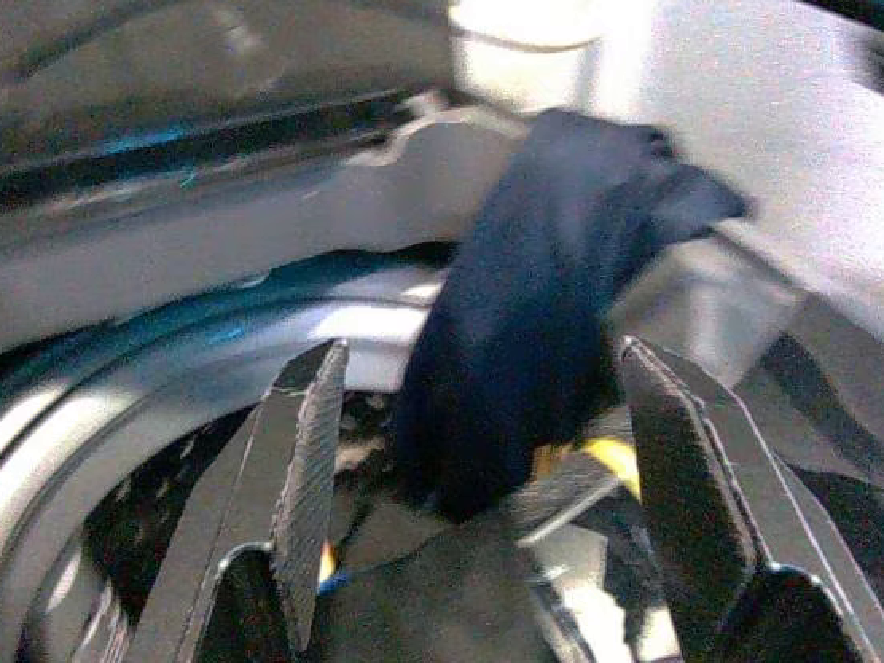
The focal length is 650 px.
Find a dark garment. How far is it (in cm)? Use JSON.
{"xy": [593, 196], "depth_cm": 33.0}
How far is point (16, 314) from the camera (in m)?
0.379
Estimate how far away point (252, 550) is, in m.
0.068
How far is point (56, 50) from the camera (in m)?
0.341
